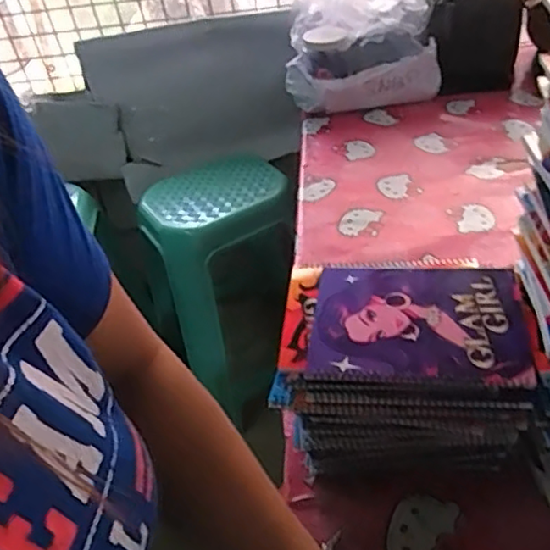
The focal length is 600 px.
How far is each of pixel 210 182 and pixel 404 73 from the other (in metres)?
0.50

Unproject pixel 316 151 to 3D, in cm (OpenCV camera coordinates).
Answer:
(8.4, -24.8, 118.2)

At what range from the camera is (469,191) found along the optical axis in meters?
1.00

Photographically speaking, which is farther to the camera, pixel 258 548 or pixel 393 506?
pixel 393 506

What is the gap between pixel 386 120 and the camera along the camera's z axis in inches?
48.95

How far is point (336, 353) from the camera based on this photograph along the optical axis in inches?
21.57

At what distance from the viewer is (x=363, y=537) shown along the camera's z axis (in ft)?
1.95

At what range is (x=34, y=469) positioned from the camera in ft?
0.78

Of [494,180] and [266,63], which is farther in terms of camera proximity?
[266,63]

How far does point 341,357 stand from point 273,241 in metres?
1.15

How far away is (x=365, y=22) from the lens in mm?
1242

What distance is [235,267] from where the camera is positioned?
5.741 ft

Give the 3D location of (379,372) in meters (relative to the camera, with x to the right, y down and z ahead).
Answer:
(0.092, 0.085, 0.528)

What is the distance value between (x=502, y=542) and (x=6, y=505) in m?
0.49

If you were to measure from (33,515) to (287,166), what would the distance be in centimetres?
127.7

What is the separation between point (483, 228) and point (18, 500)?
32.74 inches

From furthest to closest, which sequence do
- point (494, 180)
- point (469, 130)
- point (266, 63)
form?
1. point (266, 63)
2. point (469, 130)
3. point (494, 180)

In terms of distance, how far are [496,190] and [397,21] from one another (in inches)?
20.77

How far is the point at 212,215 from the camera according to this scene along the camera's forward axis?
1.30m

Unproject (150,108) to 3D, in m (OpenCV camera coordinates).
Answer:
(-0.313, -0.424, 1.528)

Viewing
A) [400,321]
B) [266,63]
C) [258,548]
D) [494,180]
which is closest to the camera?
[258,548]

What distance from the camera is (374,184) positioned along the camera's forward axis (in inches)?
41.69
